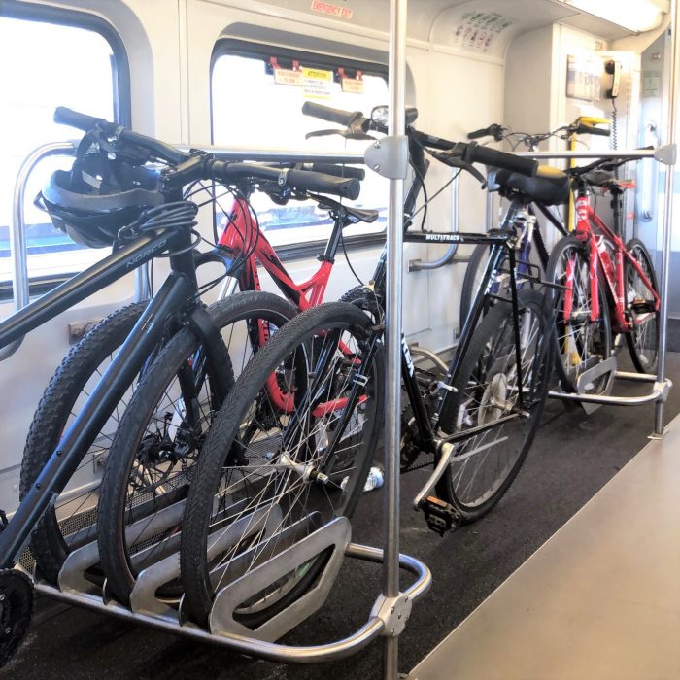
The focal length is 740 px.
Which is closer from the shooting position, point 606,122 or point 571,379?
point 571,379

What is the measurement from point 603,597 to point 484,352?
891mm

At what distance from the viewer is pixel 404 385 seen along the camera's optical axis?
238 centimetres

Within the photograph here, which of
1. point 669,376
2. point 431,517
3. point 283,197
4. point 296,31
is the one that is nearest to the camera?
point 283,197

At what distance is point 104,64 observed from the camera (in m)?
2.69

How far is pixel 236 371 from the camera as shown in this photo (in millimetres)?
3082

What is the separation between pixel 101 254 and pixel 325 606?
156cm

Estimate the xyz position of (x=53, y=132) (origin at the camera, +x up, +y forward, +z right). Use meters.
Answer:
(0.74, 2.62, -1.02)

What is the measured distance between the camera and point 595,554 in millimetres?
2494

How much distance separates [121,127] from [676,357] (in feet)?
14.6

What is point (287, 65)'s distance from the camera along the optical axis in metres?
3.47

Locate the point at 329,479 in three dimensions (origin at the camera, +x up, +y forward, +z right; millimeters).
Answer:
(-407, 2152, -30)

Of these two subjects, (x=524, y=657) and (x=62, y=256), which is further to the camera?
(x=62, y=256)

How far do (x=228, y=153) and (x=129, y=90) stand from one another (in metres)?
0.77

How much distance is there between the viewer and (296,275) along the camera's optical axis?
3.46m

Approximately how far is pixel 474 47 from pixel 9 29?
112 inches

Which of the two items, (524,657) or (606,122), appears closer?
(524,657)

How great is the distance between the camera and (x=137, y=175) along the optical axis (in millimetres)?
1833

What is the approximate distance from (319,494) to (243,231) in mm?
978

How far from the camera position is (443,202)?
4.41 metres

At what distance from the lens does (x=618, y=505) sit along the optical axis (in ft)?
9.35

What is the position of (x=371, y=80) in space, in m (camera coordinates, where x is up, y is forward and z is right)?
(1.43, 4.06, 0.17)

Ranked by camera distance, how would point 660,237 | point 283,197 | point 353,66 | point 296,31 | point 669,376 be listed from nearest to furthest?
point 283,197
point 296,31
point 353,66
point 669,376
point 660,237
